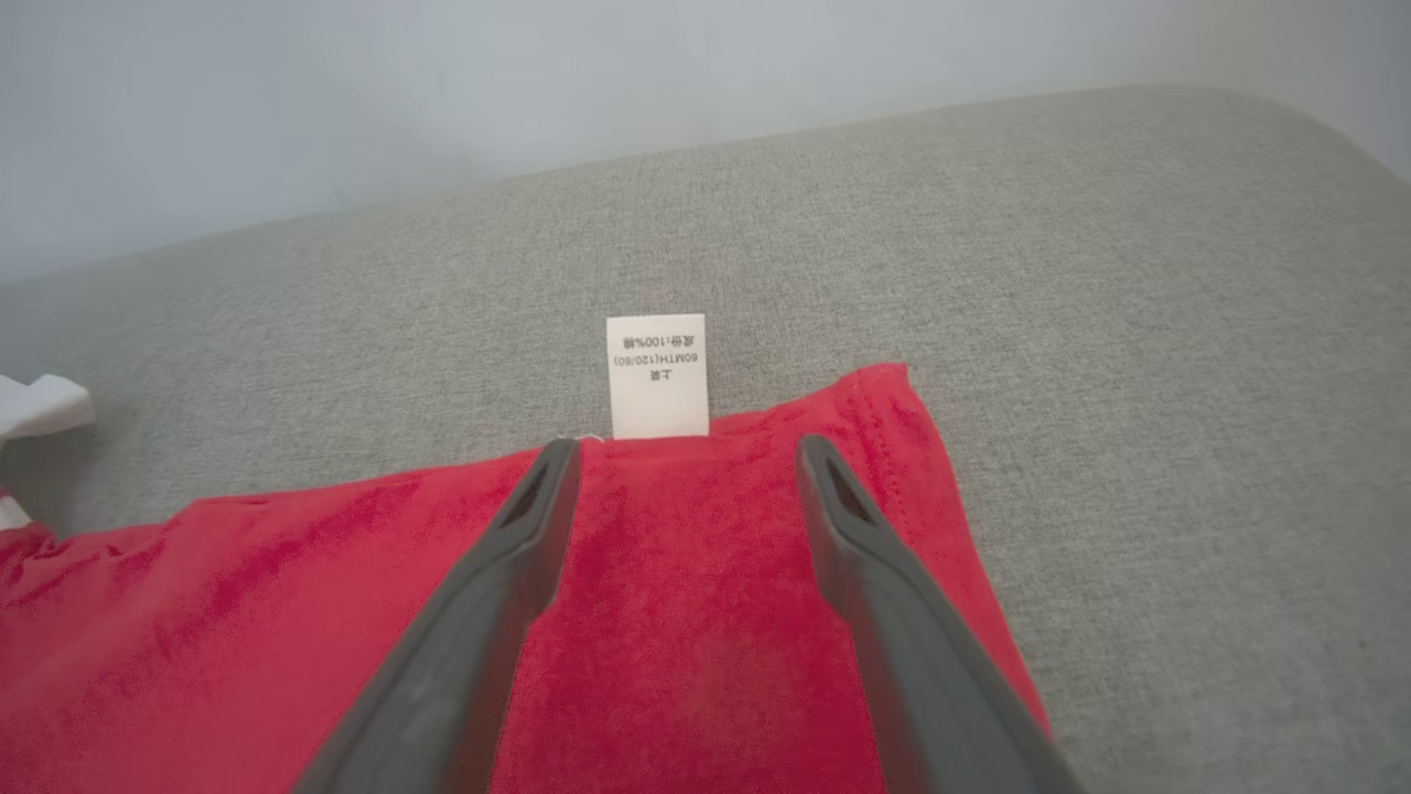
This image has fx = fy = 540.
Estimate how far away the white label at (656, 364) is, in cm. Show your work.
True size ≈ 3.2 cm
Opposite edges: (654, 315), (661, 437)
Size in the image = √((661 − 654)² + (437 − 315)²) = 122 px
Distance from the camera = focal length × true size ÷ size in the image = 540 × 3.2 ÷ 122 = 14.2 cm
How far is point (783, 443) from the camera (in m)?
0.14
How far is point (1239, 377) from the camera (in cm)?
15.1
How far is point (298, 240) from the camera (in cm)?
23.9
